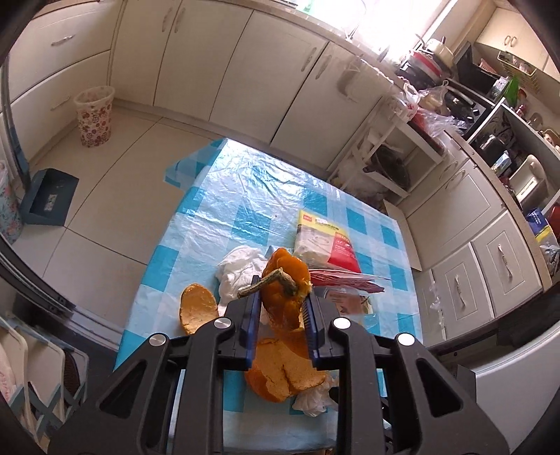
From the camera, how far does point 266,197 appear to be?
36.5 centimetres

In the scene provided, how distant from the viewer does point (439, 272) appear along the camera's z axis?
705 mm

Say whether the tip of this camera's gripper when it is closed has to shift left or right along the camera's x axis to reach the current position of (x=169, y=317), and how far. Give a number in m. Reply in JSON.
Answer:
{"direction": "left", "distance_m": 0.115}

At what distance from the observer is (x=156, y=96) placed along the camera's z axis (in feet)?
2.922

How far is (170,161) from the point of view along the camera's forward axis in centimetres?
87.1

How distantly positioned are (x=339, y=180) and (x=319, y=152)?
7.95 inches

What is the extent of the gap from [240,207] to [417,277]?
874 millimetres

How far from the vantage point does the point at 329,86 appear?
2.742 feet

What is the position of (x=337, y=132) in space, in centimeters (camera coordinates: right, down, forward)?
(31.0, -49.4, 102.1)

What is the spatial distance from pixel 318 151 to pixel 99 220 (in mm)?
1095

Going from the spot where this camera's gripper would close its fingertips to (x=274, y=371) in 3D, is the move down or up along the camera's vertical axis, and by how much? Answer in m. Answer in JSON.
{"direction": "down", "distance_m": 0.115}

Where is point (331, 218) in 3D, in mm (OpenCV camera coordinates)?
(104, -17, 413)

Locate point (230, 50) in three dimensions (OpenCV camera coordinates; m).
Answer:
(-0.219, -0.810, 0.726)

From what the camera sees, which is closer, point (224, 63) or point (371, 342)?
point (371, 342)

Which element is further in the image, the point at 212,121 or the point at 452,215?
the point at 212,121

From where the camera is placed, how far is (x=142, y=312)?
181 millimetres

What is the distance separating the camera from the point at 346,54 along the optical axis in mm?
692

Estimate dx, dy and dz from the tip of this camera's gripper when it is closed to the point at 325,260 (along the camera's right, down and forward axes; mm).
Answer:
(60, 8, 141)

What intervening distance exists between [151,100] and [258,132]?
0.663 meters

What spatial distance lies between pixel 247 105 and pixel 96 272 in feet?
3.224

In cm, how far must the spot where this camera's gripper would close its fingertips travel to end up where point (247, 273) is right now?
11.2

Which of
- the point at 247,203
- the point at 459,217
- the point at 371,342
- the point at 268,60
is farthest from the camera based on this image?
the point at 268,60

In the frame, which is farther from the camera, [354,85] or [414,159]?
[414,159]

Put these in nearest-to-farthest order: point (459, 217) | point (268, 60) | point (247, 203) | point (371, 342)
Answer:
point (371, 342) → point (247, 203) → point (459, 217) → point (268, 60)

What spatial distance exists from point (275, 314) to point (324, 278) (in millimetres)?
131

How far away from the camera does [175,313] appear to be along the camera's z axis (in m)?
0.199

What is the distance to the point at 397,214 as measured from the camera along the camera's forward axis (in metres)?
0.959
